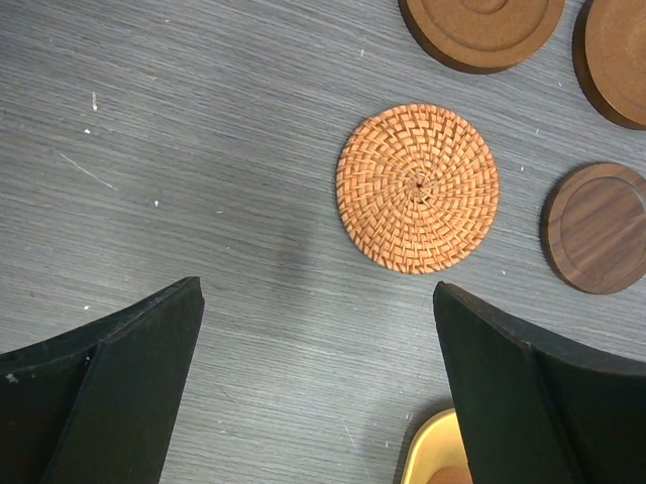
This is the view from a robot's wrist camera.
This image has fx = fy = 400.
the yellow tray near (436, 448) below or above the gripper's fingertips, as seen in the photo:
below
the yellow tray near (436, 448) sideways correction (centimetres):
7.5 right
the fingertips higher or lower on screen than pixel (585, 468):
higher
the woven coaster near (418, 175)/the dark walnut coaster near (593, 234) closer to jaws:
woven coaster
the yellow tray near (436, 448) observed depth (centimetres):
25.2
